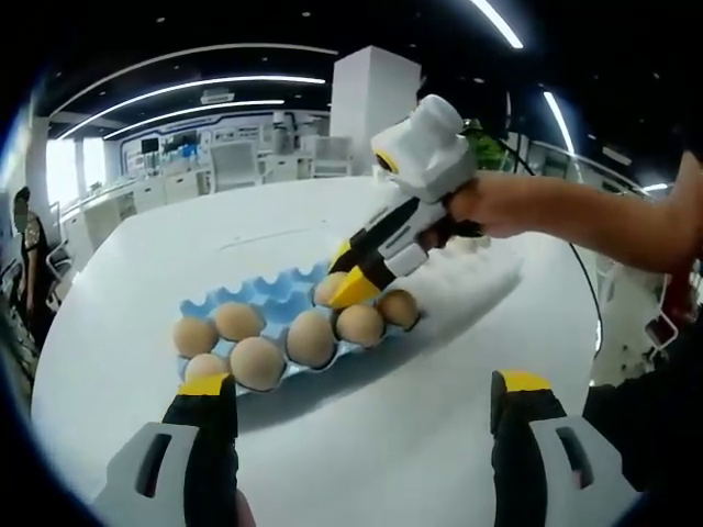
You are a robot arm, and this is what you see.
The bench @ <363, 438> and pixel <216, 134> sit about 258 in from each other.
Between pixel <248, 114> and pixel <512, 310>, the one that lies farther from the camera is pixel <248, 114>.
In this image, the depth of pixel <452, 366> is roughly 8 in.
